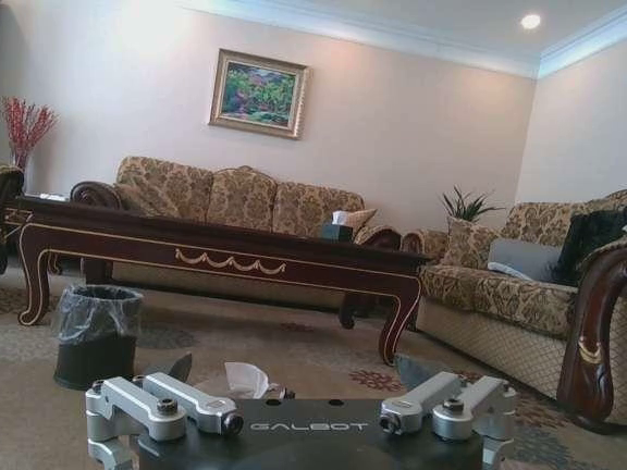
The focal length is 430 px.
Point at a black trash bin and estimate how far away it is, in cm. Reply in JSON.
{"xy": [96, 335], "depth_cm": 116.1}
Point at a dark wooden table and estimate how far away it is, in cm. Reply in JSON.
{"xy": [204, 255], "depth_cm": 174.3}
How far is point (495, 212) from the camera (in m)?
4.041
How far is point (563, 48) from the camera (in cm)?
373.4
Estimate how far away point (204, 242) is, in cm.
173.4
